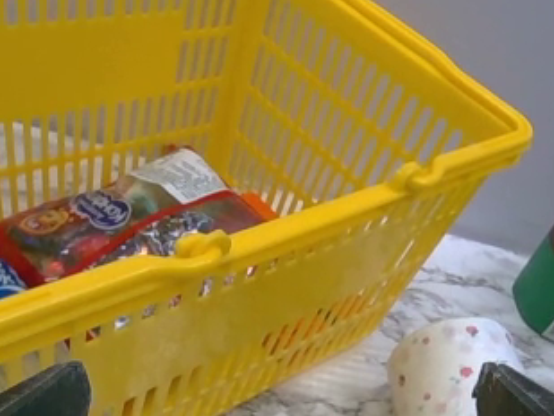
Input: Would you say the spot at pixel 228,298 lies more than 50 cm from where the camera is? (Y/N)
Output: N
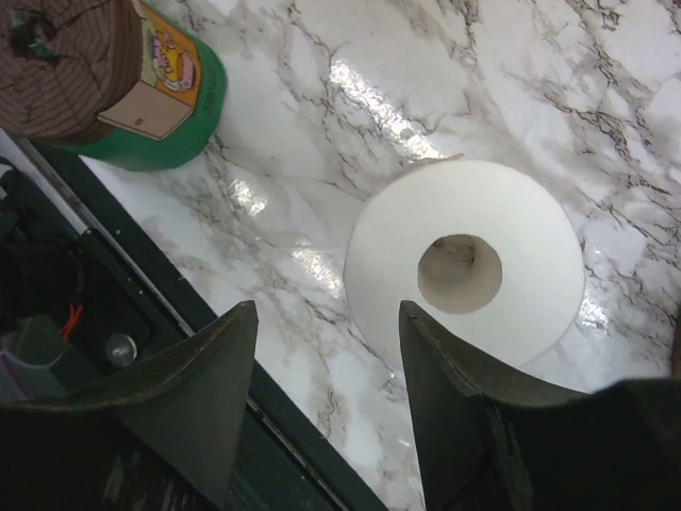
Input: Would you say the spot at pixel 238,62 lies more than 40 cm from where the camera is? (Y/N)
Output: N
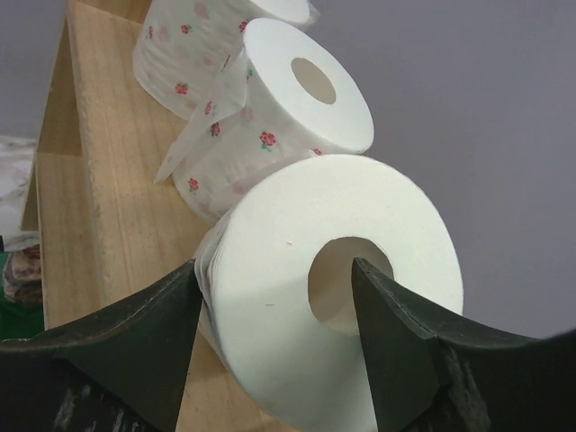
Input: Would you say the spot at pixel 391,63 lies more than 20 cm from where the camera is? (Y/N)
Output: Y
